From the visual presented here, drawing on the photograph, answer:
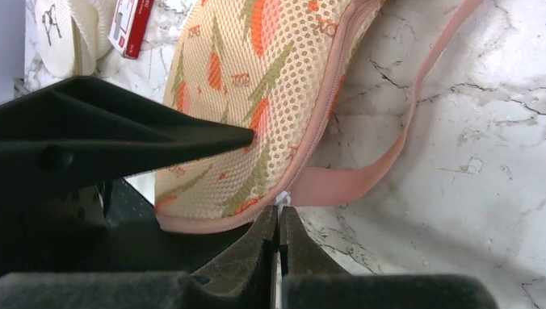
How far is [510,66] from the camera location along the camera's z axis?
15.1cm

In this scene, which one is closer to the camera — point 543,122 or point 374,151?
point 543,122

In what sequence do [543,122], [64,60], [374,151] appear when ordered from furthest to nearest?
[64,60] → [374,151] → [543,122]

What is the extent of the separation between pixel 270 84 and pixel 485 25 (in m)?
0.104

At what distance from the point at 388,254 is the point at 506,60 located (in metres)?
0.117

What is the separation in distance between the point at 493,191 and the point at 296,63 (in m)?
0.111

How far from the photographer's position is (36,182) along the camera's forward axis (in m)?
0.105

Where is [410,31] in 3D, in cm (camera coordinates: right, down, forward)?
(7.2, -6.5, 18.1)

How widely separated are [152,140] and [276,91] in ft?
0.181

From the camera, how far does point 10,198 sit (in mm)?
103

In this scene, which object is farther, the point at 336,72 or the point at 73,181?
the point at 336,72

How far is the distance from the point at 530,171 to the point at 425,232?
5.8 cm

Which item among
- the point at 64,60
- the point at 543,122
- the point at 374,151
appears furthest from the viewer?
the point at 64,60

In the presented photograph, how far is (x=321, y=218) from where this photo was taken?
0.227 meters

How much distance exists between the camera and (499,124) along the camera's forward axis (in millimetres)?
155

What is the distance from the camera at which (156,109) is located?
158mm

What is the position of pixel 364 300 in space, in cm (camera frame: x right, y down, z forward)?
(0.9, 1.4, 3.2)

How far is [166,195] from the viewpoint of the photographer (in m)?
0.181

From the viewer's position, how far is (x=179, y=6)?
314mm

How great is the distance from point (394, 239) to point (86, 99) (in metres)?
0.169

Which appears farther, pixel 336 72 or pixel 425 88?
pixel 425 88

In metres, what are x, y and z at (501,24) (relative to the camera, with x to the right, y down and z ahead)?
(0.103, -0.059, 0.153)

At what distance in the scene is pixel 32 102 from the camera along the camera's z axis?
128 mm
